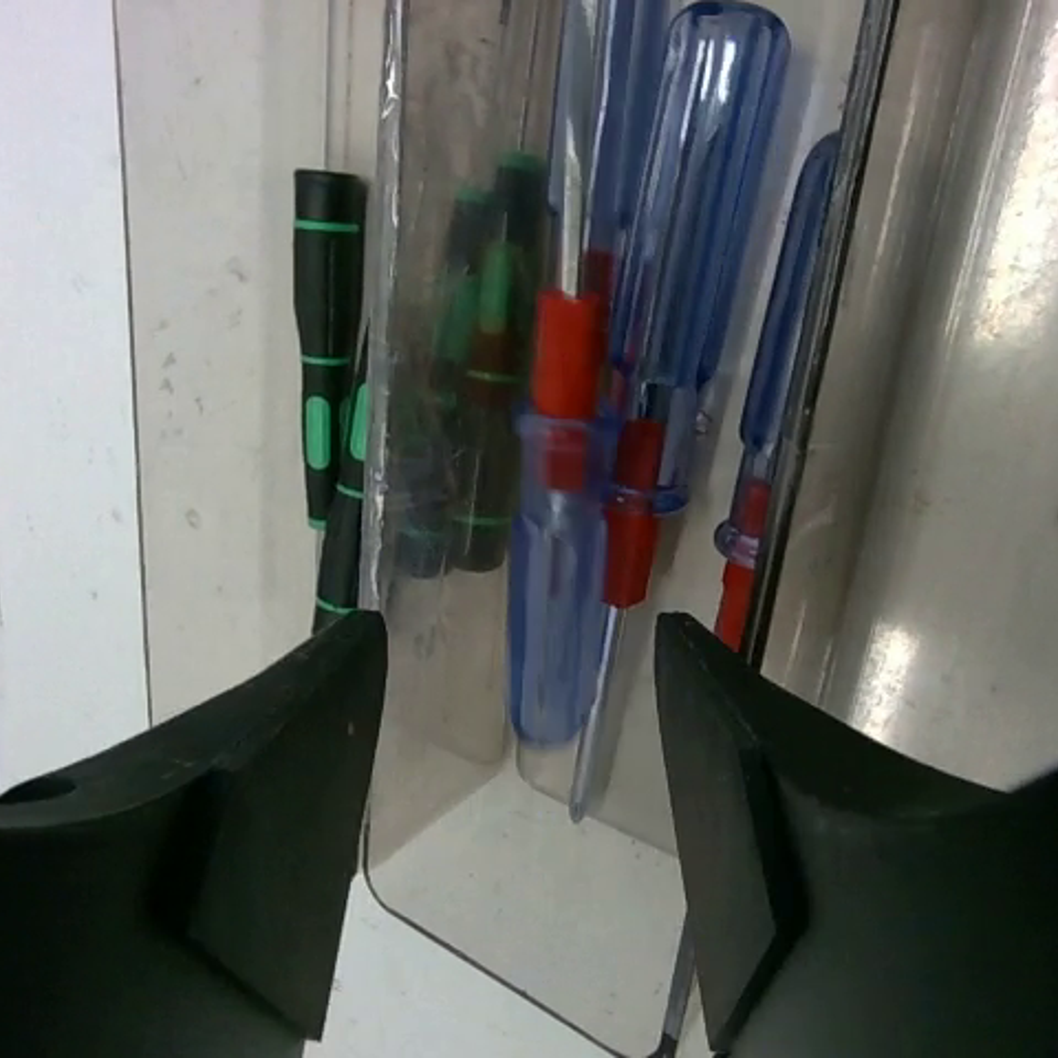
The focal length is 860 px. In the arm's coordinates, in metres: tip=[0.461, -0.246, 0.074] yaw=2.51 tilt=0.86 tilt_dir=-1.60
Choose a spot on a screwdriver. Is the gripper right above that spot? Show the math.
Screwdriver: at (735, 538)
Going straight down, the gripper lands at: (654, 572)
Error right in the image ≈ 0.020 m
Error up in the image ≈ 0.011 m
Image right, in the arm's axes = (cos(yaw), sin(yaw)) = (cos(2.51), sin(2.51)) = (-0.807, 0.590)
Image up, in the arm's axes = (-sin(yaw), cos(yaw)) = (-0.590, -0.807)
Move = error right * image right + error up * image up = 0.020 * (-0.807, 0.590) + 0.011 * (-0.590, -0.807) = (-0.023, 0.003) m
New position = tip + move = (0.461, -0.246) + (-0.023, 0.003) = (0.438, -0.243) m
Distance to move = sqrt((-0.023)^2 + 0.003^2) = 0.023 m
Lined up (within 0.02 m)? 0.023 >= 0.02, so no
